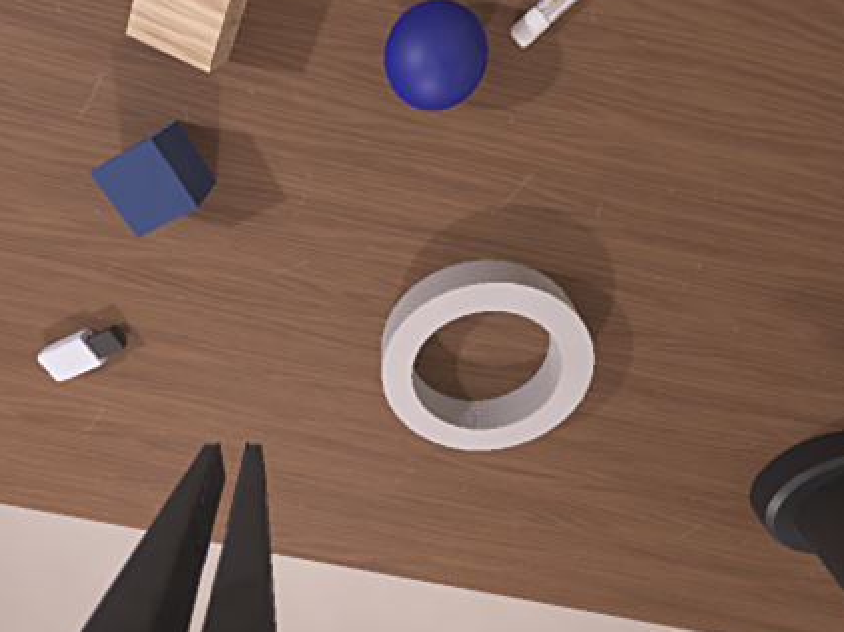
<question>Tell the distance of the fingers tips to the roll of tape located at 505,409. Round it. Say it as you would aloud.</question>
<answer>nine inches</answer>
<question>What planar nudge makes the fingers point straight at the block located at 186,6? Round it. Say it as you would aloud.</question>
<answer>one inch left; three inches up</answer>
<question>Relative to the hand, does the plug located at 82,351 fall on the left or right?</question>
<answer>left</answer>
